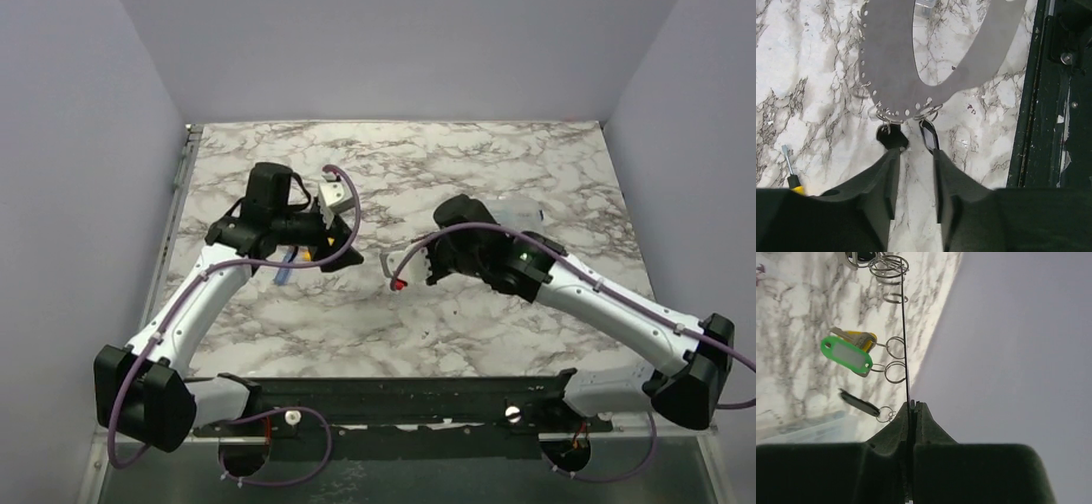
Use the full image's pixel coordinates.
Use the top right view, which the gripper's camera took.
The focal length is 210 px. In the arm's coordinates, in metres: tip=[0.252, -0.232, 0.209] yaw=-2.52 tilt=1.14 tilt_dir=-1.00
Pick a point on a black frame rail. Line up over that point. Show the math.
Black frame rail: at (1050, 105)
Spot straight below the gripper: (909, 171)
Offset right in the picture: about 0.270 m
Offset up in the picture: about 0.125 m
Picture right, in the arm's axes = (cos(yaw), sin(yaw)) = (cos(-2.52), sin(-2.52)) = (-0.813, -0.582)
Picture up, in the arm's axes = (-sin(yaw), cos(yaw)) = (0.582, -0.813)
Move = offset right * picture right + offset up * picture up = 0.270 * (-0.813, -0.582) + 0.125 * (0.582, -0.813) = (-0.147, -0.259) m
New position = tip + move = (0.252, -0.232) + (-0.147, -0.259) = (0.105, -0.491) m
Distance to move = sqrt((-0.147)^2 + (-0.259)^2) = 0.298 m
Lined up to begin with (within 0.02 m)? 0.298 >= 0.02, so no
